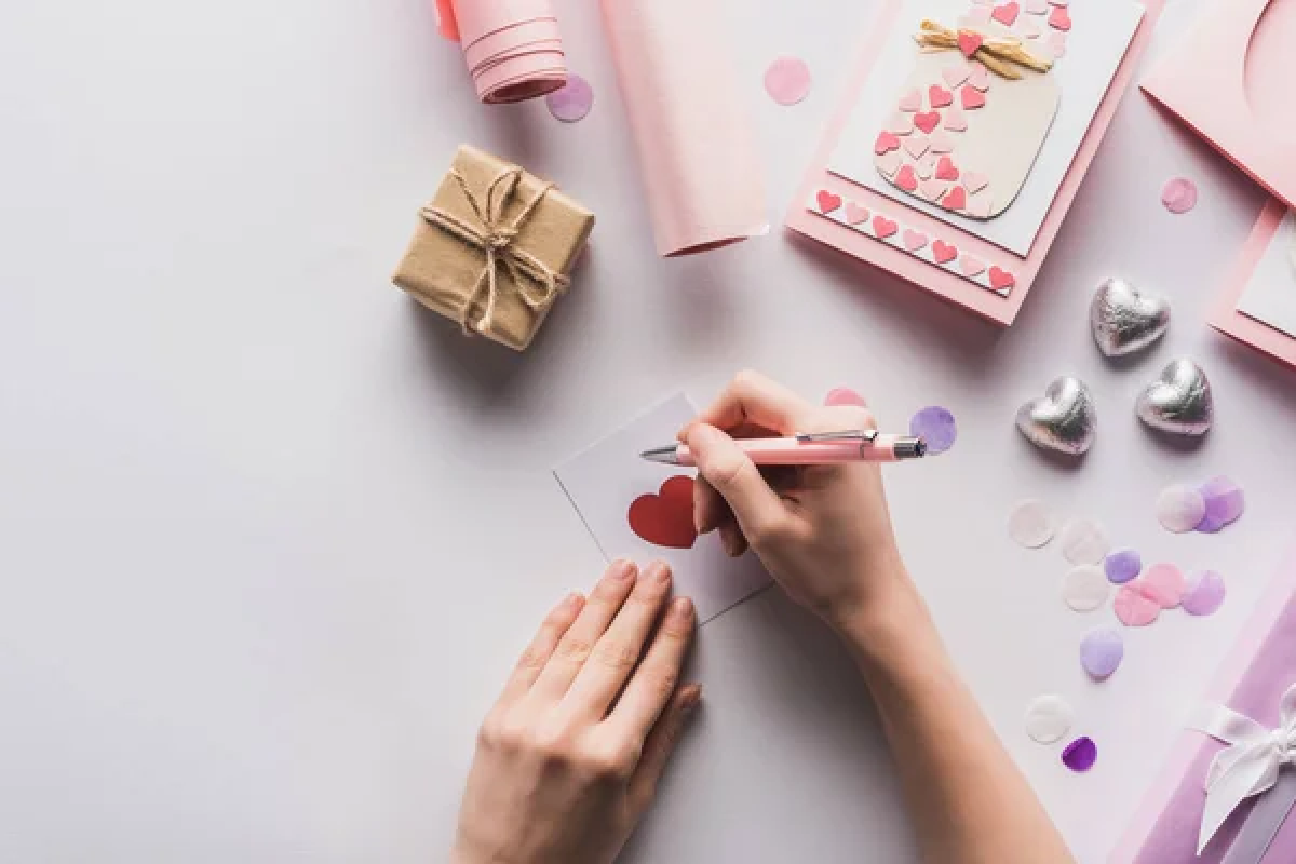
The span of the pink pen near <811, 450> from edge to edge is 0.013 metres.
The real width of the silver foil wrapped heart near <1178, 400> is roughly 0.039 metres.
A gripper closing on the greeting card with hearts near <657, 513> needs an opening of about 0.110 metres.
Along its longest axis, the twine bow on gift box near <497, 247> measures 0.080 metres.
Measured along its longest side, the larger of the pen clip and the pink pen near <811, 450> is the pink pen.
